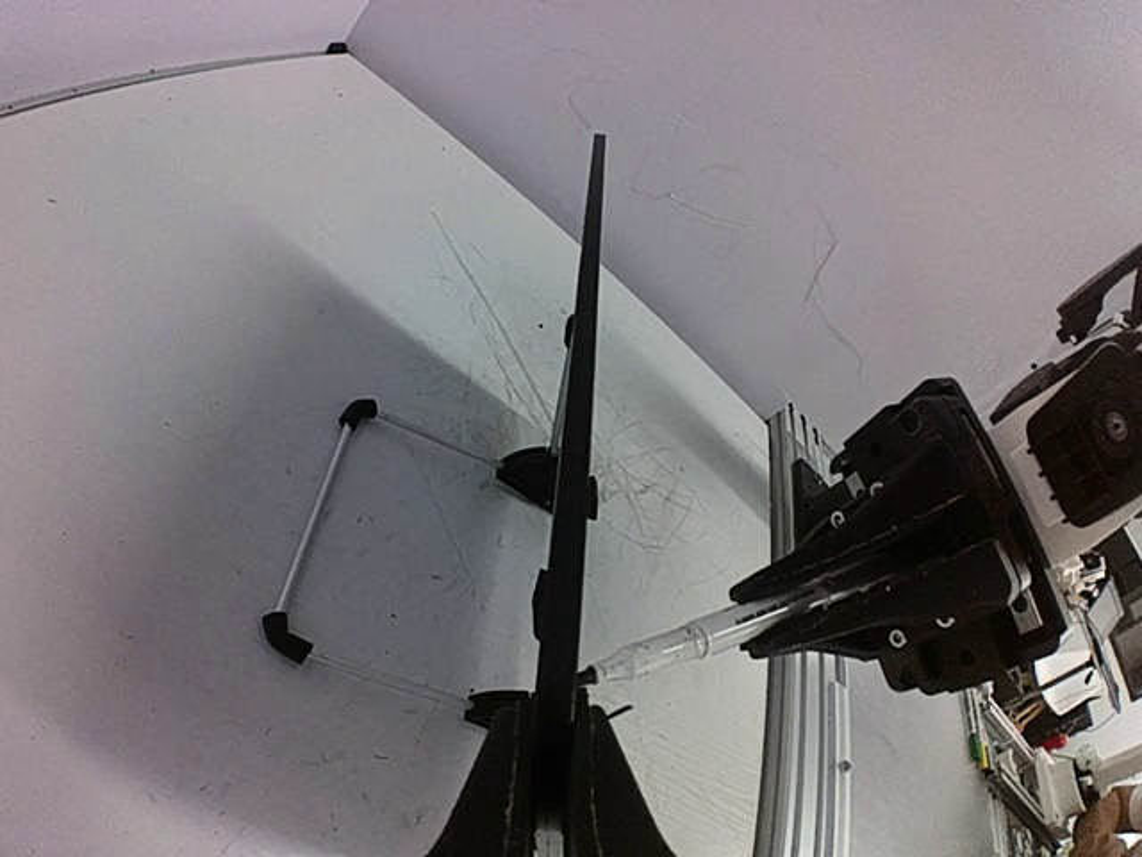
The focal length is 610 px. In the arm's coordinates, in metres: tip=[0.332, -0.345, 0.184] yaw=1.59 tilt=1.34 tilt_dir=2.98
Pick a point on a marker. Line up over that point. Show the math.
Marker: pixel (719, 632)
Spot straight below the gripper: (289, 816)
Gap right in the picture: about 0.048 m
Gap up in the picture: about 0.032 m
Picture right, in the arm's axes = (cos(yaw), sin(yaw)) = (cos(1.59), sin(1.59)) = (-0.019, 1.000)
Picture up, in the arm's axes = (-sin(yaw), cos(yaw)) = (-1.000, -0.019)
Move = gap right * picture right + gap up * picture up = 0.048 * (-0.019, 1.000) + 0.032 * (-1.000, -0.019) = (-0.033, 0.047) m
Target = tip + move = (0.332, -0.345) + (-0.033, 0.047) = (0.299, -0.298) m
Length of the move = sqrt((-0.033)^2 + 0.047^2) = 0.057 m
Lined up to begin with (within 0.02 m)? 0.057 >= 0.02, so no
